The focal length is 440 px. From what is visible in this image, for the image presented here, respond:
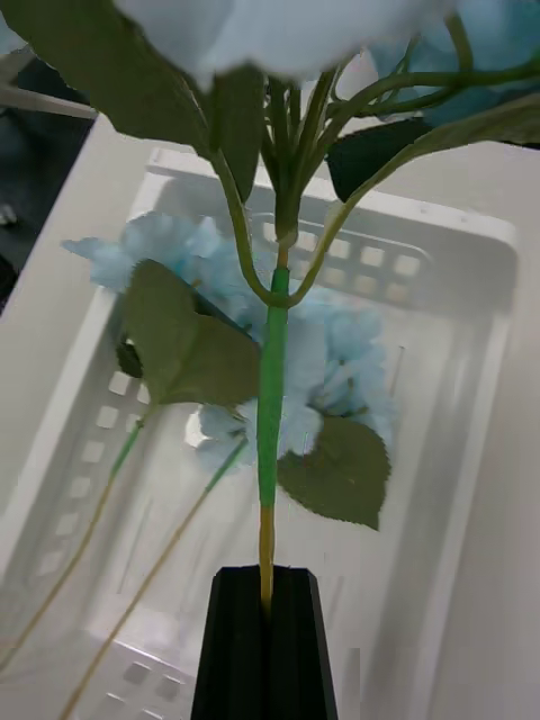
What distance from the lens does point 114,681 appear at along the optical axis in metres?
0.298

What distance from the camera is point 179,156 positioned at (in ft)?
0.970

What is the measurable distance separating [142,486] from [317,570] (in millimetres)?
155

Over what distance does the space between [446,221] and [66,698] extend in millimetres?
390

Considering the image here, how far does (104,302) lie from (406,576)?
0.958ft

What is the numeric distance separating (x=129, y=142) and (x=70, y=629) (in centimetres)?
44.5

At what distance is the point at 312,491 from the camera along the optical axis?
0.345 m

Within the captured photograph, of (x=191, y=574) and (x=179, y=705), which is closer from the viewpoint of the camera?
(x=179, y=705)

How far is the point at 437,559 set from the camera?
0.305 m

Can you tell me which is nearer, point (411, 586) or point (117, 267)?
point (117, 267)

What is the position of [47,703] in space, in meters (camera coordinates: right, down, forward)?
(-0.140, 0.220, 0.279)

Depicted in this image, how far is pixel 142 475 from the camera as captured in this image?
1.196 ft

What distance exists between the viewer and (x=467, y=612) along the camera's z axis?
12.72 inches

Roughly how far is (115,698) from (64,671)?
0.137 ft

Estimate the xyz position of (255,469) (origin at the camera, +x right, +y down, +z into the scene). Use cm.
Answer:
(-1.0, 8.9, 36.0)

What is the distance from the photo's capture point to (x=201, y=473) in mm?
362

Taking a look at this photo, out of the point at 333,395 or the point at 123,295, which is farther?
the point at 333,395

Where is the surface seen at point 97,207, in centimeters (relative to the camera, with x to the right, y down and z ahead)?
(-17.0, -15.3, 43.7)

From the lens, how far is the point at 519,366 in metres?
0.360

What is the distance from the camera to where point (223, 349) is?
234 mm

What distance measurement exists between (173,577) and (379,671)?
16.5 centimetres
